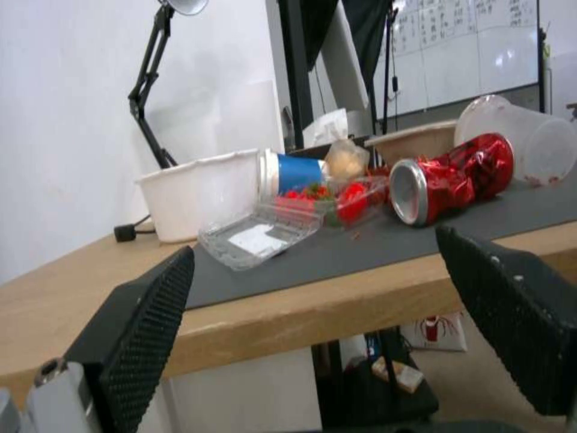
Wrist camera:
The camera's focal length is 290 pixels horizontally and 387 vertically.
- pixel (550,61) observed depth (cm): 253.3
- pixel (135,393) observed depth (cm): 8.0
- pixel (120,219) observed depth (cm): 84.0
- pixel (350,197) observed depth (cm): 31.8
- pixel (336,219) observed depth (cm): 31.9
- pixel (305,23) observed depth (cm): 102.7
